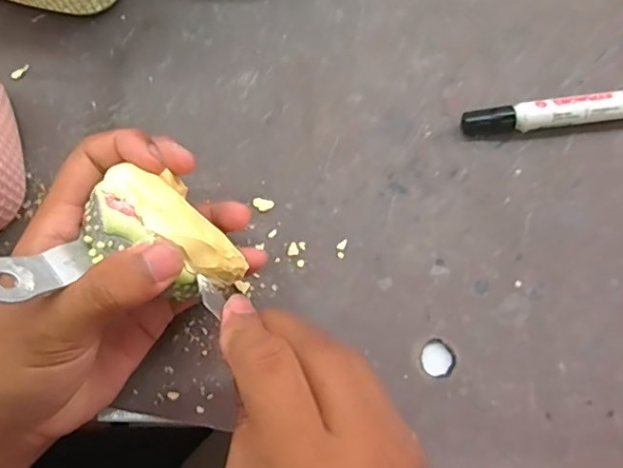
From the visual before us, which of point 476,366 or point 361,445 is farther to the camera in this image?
point 476,366

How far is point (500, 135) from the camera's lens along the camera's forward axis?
314mm

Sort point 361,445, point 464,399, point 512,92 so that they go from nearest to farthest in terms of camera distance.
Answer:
point 361,445, point 464,399, point 512,92

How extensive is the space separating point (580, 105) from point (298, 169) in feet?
0.515

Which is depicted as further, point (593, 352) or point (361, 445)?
point (593, 352)

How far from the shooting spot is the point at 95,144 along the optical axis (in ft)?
0.750

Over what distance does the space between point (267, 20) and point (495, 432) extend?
0.260 m

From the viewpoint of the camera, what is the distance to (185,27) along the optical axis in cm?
32.1

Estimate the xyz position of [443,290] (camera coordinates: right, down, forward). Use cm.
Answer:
(6.8, 2.9, 29.6)

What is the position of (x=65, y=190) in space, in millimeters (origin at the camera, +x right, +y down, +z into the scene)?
(-106, -19, 224)

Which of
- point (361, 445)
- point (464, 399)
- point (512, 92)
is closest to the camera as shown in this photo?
point (361, 445)

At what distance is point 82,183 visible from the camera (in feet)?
0.739

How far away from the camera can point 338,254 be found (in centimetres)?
29.7

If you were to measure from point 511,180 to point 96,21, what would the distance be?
0.263 meters

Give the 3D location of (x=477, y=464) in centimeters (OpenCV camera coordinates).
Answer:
(8.0, 11.2, 28.0)

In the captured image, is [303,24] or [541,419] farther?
[303,24]

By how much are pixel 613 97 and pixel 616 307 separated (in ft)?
0.371

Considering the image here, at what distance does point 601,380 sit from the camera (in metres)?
0.291

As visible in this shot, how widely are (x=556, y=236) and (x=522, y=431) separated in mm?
102

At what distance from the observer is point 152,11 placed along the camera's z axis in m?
0.321

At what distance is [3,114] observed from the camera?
27.0 centimetres

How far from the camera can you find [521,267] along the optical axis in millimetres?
301
